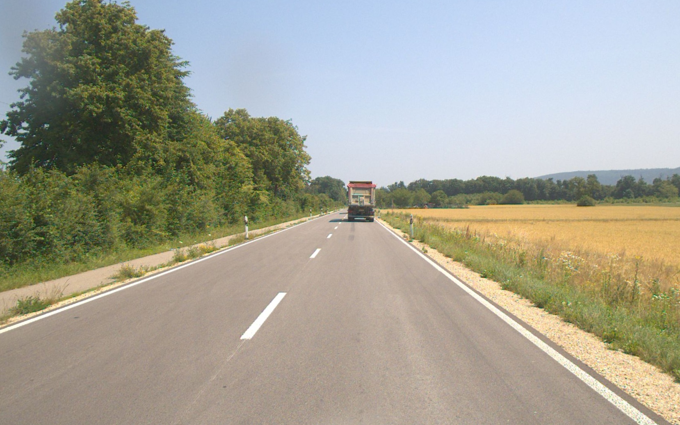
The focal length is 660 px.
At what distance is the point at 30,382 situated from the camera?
6184mm

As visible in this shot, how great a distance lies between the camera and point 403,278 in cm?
1415

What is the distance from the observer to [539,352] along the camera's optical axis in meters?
7.03

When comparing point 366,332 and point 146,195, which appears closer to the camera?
point 366,332

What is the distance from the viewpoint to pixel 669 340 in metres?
7.72

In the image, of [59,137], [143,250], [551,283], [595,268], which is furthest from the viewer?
[59,137]

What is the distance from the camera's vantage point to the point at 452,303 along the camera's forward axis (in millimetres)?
10512

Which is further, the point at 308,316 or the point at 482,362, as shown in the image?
the point at 308,316

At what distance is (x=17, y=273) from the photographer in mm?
18185

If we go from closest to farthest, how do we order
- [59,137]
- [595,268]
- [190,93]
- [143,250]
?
[595,268] → [143,250] → [59,137] → [190,93]

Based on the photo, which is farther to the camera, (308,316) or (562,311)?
(562,311)

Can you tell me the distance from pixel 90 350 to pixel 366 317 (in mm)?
3567

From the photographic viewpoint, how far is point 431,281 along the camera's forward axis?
45.2 feet

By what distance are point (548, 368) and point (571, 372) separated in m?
0.27

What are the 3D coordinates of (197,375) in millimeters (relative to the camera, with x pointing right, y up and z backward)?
(-1297, -1411, -6089)

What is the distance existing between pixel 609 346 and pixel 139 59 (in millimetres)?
31889

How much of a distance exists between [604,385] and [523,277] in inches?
309

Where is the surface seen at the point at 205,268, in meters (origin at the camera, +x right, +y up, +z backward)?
(-3.52, -1.39, -17.50)

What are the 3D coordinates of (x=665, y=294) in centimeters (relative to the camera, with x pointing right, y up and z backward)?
(507, -122, -1014)

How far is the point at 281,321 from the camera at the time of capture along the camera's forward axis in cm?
879

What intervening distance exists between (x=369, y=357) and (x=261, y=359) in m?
1.12

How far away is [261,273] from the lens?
15.6 meters

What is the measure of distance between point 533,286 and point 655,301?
10.2 feet
